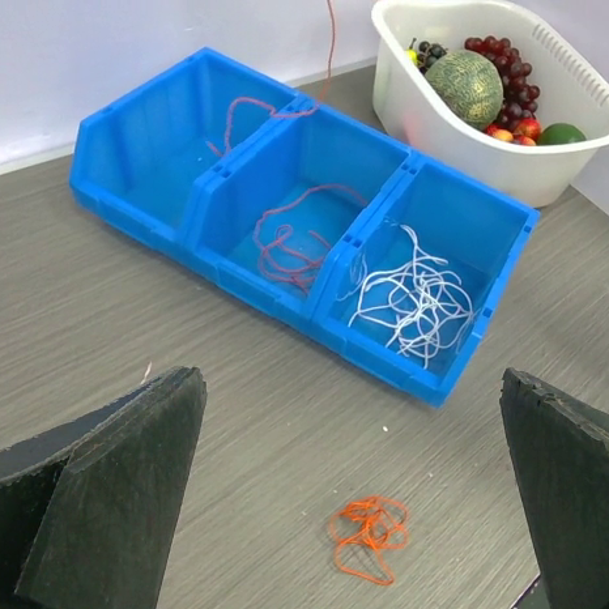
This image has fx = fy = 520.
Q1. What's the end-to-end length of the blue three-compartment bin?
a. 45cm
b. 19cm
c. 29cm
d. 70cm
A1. a.

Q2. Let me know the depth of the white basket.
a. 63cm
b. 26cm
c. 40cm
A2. a.

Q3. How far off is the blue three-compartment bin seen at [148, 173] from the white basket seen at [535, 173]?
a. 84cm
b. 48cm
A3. b.

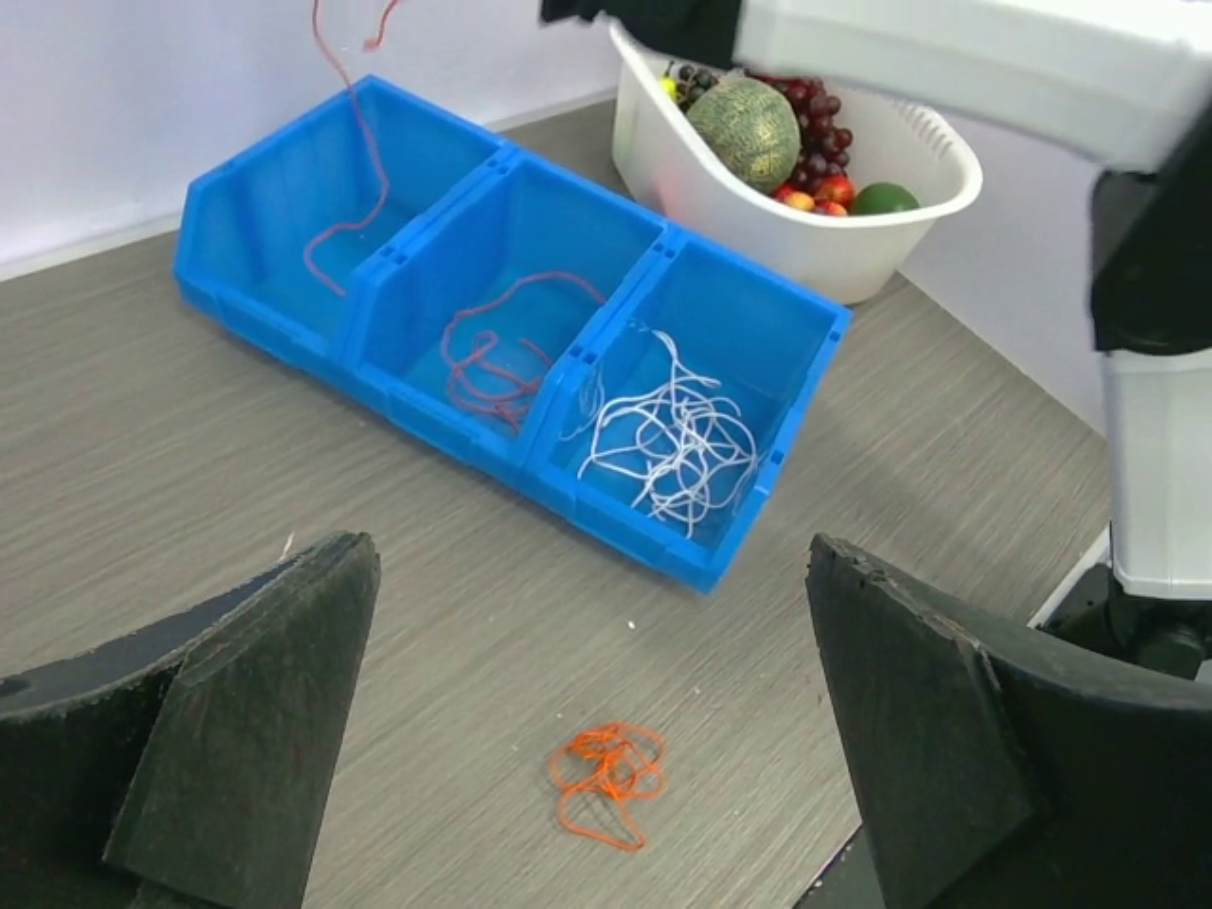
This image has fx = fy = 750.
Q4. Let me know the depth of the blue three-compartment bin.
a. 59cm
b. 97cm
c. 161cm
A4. a.

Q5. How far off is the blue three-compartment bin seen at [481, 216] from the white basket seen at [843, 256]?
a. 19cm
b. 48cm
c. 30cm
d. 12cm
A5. c.

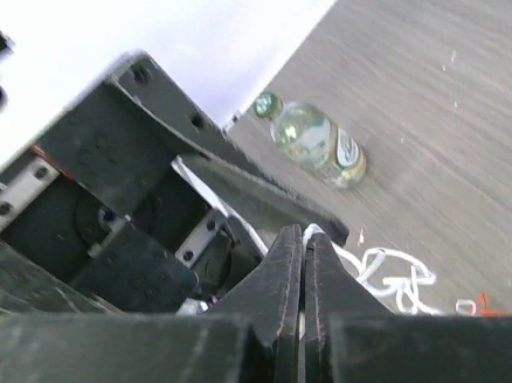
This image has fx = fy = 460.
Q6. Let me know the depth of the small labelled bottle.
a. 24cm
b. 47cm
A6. b.

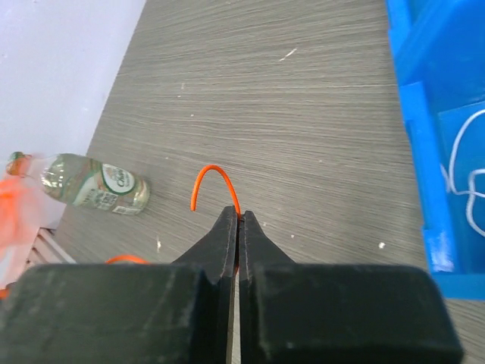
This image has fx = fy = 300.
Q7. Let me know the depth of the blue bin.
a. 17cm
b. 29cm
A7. a.

